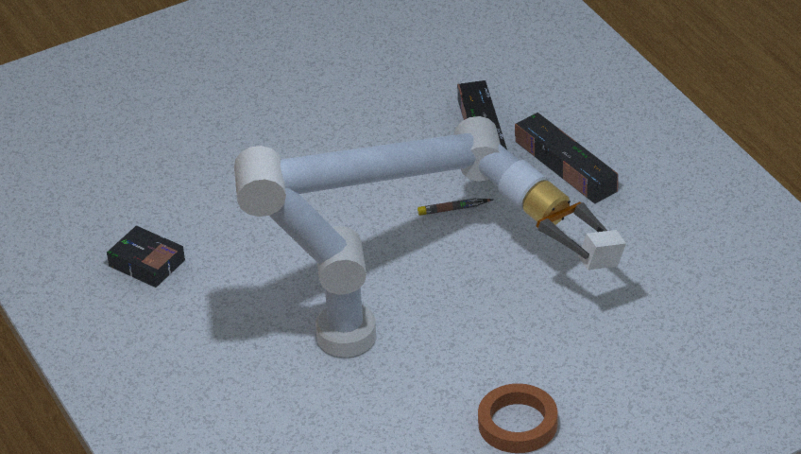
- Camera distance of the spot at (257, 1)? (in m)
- 3.88 metres
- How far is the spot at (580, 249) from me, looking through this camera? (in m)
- 3.17 metres
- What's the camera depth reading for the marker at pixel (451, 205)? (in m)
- 3.43 metres
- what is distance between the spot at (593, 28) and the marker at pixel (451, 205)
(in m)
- 0.52 metres
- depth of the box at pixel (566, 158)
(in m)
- 3.47 metres
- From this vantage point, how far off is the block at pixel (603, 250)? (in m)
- 3.16 metres
